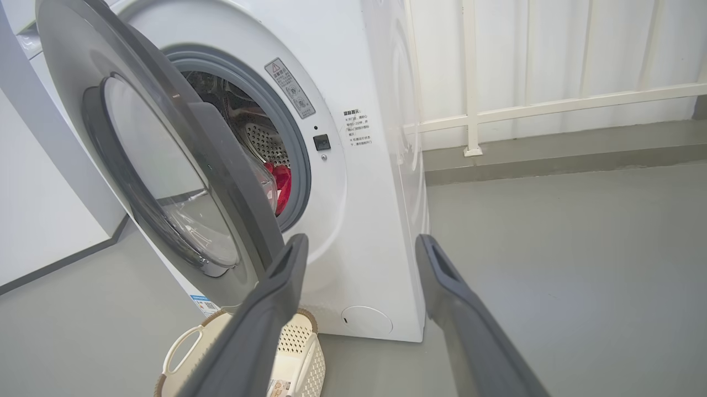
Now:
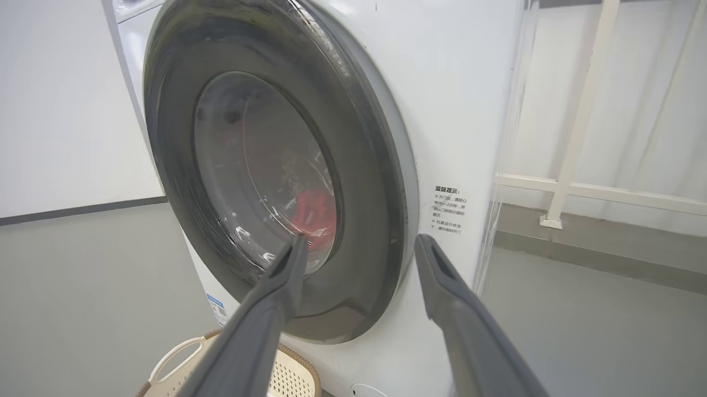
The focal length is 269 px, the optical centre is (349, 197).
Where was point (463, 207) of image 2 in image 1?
[366, 121]
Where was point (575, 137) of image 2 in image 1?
[470, 73]
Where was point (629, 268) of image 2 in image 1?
[540, 167]
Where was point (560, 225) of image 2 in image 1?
[480, 151]
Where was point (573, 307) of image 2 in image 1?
[505, 209]
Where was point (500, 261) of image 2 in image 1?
[440, 194]
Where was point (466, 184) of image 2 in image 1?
[362, 102]
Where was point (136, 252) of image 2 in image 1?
[104, 296]
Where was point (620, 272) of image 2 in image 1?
[535, 173]
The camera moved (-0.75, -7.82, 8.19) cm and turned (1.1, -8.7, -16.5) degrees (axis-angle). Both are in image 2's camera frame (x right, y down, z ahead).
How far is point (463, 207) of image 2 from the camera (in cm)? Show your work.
In image 1: (366, 121)
Lens distortion: small
Without the rotation = (366, 121) rotated by (-1.1, 8.7, 16.5) degrees = (428, 139)
Disparity in y = 139 - 207 = -68 px
Pixels from centre = 139 - 197 = -58 px
Depth = (focal length * move down - pixels from centre * move ahead) / disparity = (269 * (-7.82) - (-58) * 8.19) / (-68) = (-2103.58 - (-475.02)) / (-68) = -1628.56 / (-68) = 23.9 cm
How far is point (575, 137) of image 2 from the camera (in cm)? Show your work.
In image 1: (470, 73)
Lens distortion: too large to triangulate
Depth by eye ≈ 74.6 cm
